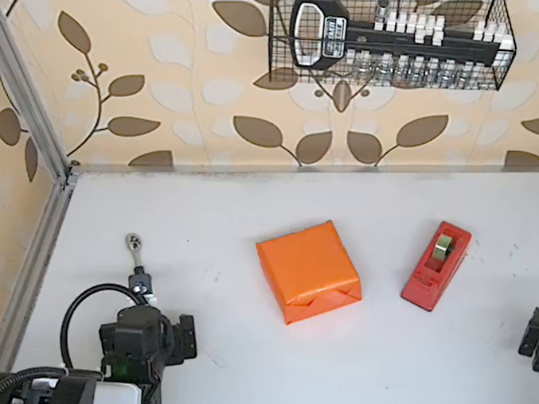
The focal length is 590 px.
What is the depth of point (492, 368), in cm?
96.4
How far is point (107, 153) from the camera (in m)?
1.233
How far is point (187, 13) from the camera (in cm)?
99.1
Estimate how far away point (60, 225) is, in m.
1.156
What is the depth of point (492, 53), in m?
0.859
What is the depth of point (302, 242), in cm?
101.4
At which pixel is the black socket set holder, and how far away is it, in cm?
(321, 31), 85.2 cm
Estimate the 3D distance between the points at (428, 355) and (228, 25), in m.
0.658
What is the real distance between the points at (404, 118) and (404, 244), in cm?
26.3
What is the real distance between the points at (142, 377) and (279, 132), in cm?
60.8
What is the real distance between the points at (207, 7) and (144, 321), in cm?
54.4
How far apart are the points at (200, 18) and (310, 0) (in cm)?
26.5
